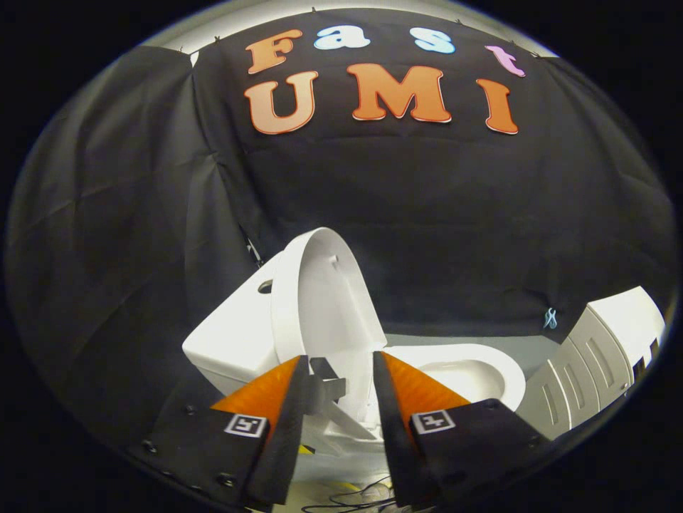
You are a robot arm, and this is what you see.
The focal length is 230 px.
Point (494,391) and point (494,132): distance?
[A] 69.3 cm [B] 45.8 cm [C] 104.8 cm
-> [C] 104.8 cm
Estimate how far from the lens point (440,284) is.
[A] 103.0 cm [B] 221.9 cm
-> [A] 103.0 cm
Under 90 cm from the camera, point (494,391)?
[A] No [B] Yes
-> [B] Yes
I want to know how far point (494,132) is from the camera.
[A] 66.9 cm [B] 134.2 cm
-> [A] 66.9 cm
What depth does the camera see point (454,297) at?
[A] 159.4 cm [B] 104.4 cm
-> [B] 104.4 cm
What's the distance from my viewpoint to point (462,221)?
[A] 87.2 cm [B] 42.3 cm
-> [A] 87.2 cm
Who is nearer to the camera, point (285,130) or point (168,361)?
[A] point (168,361) [B] point (285,130)
-> [A] point (168,361)
